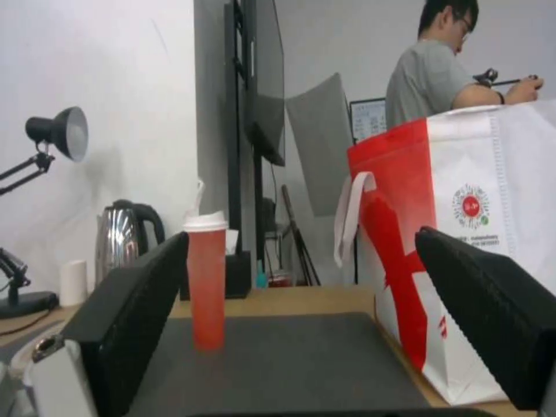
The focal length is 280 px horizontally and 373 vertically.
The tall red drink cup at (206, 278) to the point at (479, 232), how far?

43.4 centimetres

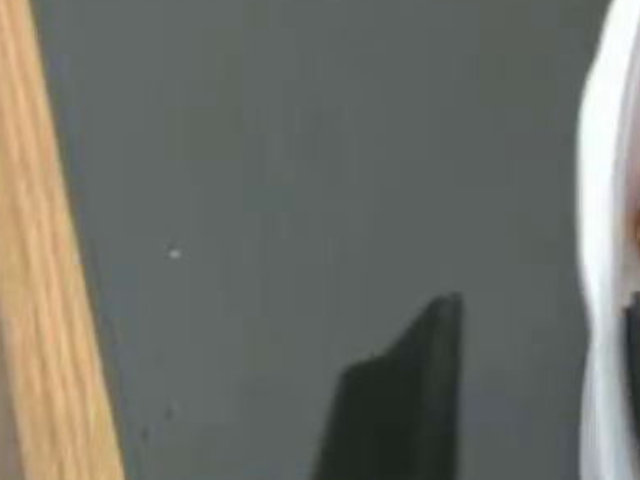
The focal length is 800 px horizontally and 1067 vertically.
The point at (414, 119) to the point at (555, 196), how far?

4.5 centimetres

